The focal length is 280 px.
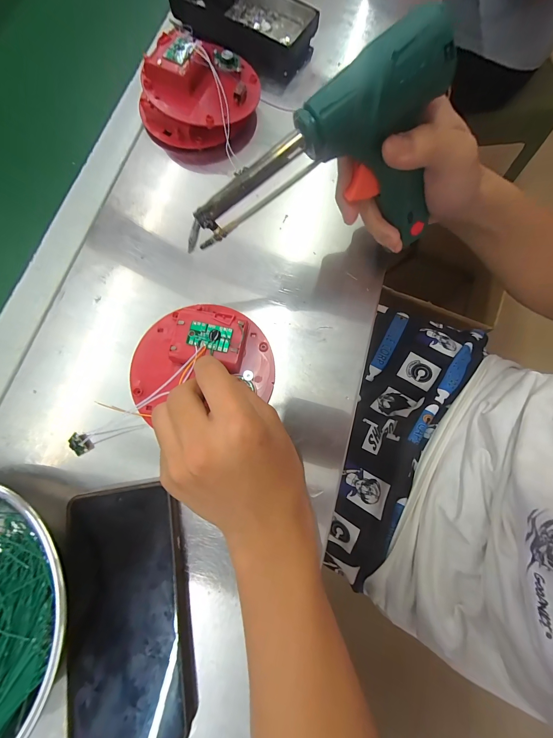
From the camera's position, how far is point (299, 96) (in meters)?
0.366

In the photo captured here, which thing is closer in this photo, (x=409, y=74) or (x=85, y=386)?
(x=409, y=74)

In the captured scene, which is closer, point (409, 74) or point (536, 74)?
point (409, 74)

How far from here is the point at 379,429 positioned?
36.7 centimetres

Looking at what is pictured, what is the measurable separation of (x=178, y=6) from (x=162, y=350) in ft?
1.423

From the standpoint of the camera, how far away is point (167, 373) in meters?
0.243

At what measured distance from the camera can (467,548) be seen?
10.72 inches

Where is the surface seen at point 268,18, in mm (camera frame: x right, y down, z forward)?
(-10, -441, 353)

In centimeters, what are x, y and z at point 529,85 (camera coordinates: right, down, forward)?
(58.9, -65.9, 65.2)

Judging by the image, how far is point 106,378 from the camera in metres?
0.250

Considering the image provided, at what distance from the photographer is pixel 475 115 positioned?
0.706 metres

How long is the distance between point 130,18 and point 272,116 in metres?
1.335

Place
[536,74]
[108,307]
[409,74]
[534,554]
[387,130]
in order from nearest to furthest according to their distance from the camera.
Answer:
[409,74]
[387,130]
[534,554]
[108,307]
[536,74]

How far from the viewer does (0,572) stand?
0.202 meters

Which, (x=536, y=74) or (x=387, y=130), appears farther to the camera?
(x=536, y=74)

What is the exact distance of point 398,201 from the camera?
226mm

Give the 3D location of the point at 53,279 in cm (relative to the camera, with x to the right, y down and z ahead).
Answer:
(-22.6, -9.1, 28.4)

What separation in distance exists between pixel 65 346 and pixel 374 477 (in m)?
0.359

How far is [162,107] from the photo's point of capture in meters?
0.289

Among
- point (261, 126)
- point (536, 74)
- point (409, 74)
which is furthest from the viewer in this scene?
point (536, 74)

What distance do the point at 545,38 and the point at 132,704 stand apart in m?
1.153

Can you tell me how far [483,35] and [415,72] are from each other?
30.83 inches

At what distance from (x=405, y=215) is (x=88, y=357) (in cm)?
30.4
